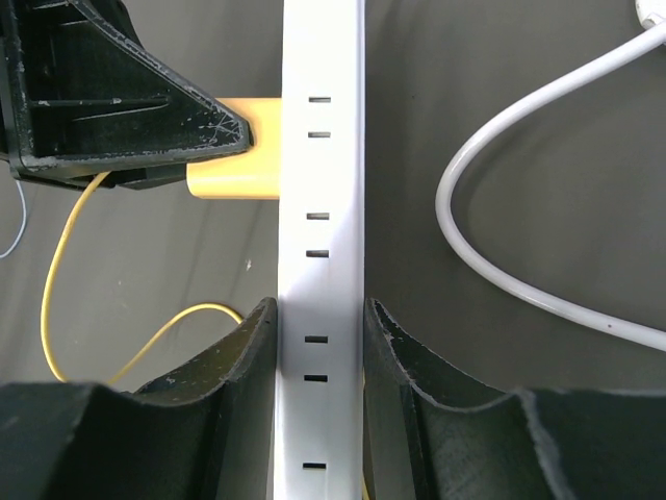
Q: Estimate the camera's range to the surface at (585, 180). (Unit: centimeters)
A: 15.9 cm
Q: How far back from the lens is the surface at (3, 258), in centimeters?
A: 51.0 cm
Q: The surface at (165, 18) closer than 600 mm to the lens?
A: yes
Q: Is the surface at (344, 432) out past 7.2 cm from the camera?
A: yes
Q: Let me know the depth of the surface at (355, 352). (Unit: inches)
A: 5.5 in
